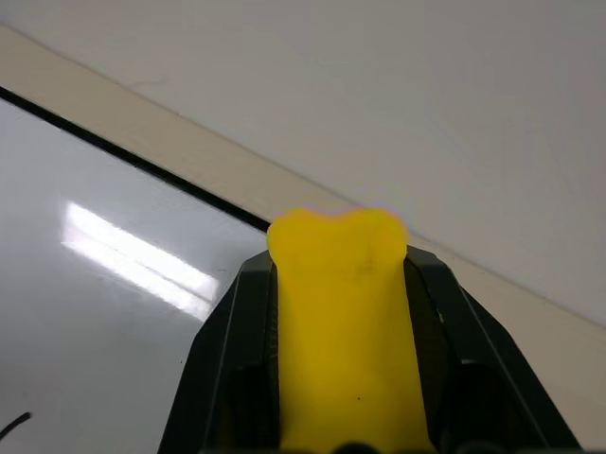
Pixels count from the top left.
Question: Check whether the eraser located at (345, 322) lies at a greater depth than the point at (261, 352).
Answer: Yes

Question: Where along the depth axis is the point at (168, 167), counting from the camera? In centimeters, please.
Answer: 12.5 cm

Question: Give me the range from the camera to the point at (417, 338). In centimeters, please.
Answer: 7.8 cm

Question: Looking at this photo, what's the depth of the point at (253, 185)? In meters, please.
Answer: 0.127 m

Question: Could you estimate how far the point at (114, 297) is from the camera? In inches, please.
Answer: 4.3 in

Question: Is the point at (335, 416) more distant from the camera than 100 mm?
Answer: No

